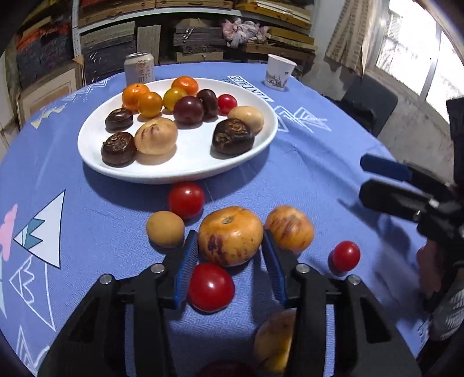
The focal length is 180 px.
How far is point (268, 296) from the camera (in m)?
0.114
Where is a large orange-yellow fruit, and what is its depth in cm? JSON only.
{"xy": [230, 235], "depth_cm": 10.3}
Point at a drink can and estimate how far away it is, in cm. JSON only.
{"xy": [139, 71], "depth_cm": 26.2}
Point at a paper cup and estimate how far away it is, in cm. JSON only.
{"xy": [278, 72], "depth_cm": 35.1}
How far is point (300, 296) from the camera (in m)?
0.063
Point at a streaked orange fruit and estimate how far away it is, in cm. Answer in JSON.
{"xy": [290, 228], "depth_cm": 11.8}
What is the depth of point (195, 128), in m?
0.218
